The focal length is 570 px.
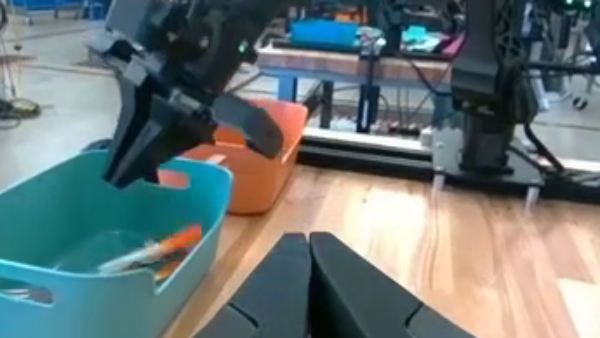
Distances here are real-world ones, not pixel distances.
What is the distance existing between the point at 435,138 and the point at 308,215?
297 millimetres

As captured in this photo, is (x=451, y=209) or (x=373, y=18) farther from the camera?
(x=373, y=18)

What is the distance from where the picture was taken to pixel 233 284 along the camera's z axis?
453 millimetres

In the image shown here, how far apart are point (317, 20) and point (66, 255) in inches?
65.29

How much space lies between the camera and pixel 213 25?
388 millimetres

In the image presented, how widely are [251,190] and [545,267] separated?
0.923 ft

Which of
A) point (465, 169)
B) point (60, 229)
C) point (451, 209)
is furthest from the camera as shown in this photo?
point (465, 169)

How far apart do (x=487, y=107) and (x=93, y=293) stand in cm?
52.4

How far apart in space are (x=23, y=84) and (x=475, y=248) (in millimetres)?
4964

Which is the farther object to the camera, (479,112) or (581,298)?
(479,112)

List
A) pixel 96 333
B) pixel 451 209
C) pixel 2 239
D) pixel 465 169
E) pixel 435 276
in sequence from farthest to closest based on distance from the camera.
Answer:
pixel 465 169, pixel 451 209, pixel 435 276, pixel 2 239, pixel 96 333

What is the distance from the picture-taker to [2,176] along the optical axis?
283.5cm

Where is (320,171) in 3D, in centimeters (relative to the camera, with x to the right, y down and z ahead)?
(2.5, 0.3, 72.6)

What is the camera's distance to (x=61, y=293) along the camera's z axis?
0.985 feet

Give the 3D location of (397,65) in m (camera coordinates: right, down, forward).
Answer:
(0.288, -0.312, 1.715)

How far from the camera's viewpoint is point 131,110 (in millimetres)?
401

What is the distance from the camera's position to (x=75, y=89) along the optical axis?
465.8 centimetres

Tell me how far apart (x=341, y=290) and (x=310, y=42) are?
1.88 metres

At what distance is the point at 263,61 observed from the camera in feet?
5.92

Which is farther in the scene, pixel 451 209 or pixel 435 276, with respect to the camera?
pixel 451 209

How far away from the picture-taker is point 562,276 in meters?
0.51

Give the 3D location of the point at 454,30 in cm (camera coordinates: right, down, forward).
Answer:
(45.0, -40.7, 168.1)

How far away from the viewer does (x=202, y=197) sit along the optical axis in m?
0.48
